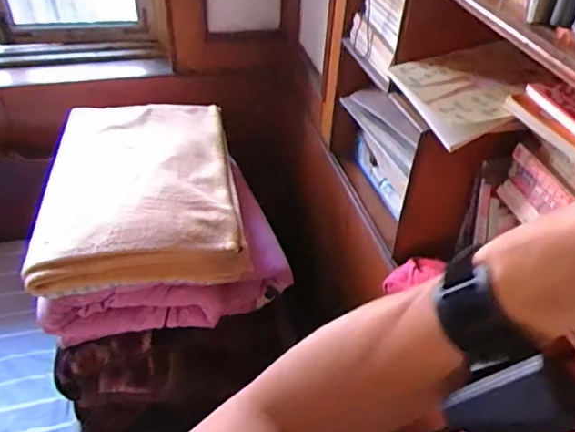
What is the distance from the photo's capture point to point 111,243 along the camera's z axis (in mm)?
865

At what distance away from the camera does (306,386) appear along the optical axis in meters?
0.326

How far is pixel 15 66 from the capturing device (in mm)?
1366

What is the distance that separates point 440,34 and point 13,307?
1202mm

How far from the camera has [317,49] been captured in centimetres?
144.2

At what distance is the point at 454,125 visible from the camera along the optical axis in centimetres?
68.0

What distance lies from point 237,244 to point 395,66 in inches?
15.98

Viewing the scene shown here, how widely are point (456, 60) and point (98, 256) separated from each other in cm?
66.8

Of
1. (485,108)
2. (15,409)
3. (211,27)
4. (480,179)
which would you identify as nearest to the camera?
(485,108)

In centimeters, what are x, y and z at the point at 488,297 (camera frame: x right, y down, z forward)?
(10.4, 4.2, 26.4)

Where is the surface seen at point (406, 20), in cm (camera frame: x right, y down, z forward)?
(18.3, -30.0, 78.1)

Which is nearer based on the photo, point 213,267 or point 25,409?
point 213,267

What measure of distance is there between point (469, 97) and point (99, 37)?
116.8 centimetres

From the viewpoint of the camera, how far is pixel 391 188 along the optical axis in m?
1.037

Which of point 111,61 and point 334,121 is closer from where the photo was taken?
point 334,121

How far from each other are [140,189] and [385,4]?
1.886 feet

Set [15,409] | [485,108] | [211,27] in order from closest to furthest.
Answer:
[485,108], [15,409], [211,27]

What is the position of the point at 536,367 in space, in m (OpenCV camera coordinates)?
(0.120, 0.073, 0.244)

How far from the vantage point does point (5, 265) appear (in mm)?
1396

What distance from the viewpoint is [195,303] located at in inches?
39.52

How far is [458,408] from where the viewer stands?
27.5 centimetres

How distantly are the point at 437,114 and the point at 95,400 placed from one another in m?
0.844
